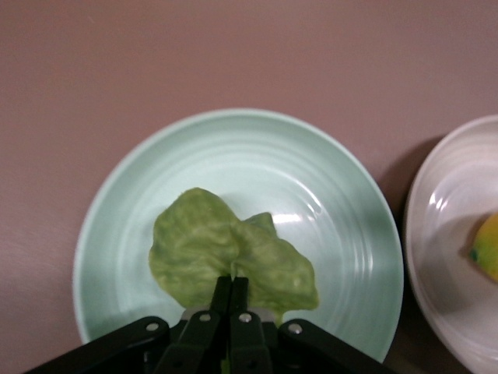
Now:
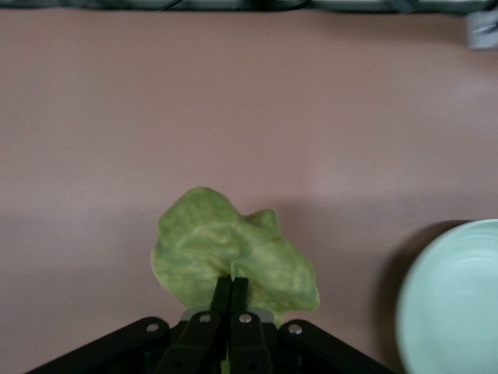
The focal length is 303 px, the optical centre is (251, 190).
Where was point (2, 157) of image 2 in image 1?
out of view
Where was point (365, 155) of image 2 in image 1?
[58, 40]
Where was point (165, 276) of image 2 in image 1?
moved
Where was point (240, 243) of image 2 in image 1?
moved
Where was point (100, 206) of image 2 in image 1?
out of view
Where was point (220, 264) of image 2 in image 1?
moved
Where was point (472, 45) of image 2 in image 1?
out of view
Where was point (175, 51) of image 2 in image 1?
out of view
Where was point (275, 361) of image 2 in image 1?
on the gripper
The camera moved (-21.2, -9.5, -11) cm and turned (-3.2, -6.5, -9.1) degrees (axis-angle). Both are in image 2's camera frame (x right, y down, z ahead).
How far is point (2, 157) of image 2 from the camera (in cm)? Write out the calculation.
Match in image 1: out of view, so can't triangulate
Depth ≈ 30.0 cm
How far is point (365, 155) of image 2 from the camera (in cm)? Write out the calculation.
Match in image 1: (58, 40)
Lens distortion: small
With the camera's turn undone = (58, 40) rotated by (3.2, 6.5, 9.1) degrees = (124, 2)
Parallax in x = 124 − 365 = -241 px
Pixels from centre = 124 − 251 = -127 px
Depth = (focal length × move right − pixels from centre × move ahead) / parallax = (303 × (-21.2) − (-127) × (-11)) / (-241) = (-6423.6 − 1397) / (-241) = -7820.6 / (-241) = 32.5 cm
